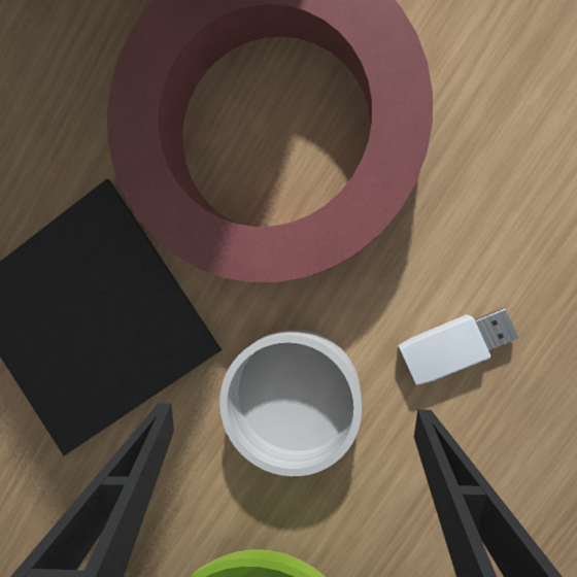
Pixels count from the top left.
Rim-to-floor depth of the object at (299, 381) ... 16 mm
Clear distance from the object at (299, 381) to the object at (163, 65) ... 20 mm
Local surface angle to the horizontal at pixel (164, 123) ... 90 degrees
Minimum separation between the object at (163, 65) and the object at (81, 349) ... 9 mm
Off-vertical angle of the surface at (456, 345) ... 90 degrees
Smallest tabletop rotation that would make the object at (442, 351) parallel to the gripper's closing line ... 26 degrees
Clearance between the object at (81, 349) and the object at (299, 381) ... 9 mm
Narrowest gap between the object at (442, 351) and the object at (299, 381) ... 19 mm
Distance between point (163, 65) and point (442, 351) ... 145 mm
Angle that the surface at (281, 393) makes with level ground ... 0 degrees
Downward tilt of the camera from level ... 81 degrees
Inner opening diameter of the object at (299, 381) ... 47 mm
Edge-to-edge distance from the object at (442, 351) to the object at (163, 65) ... 39 mm
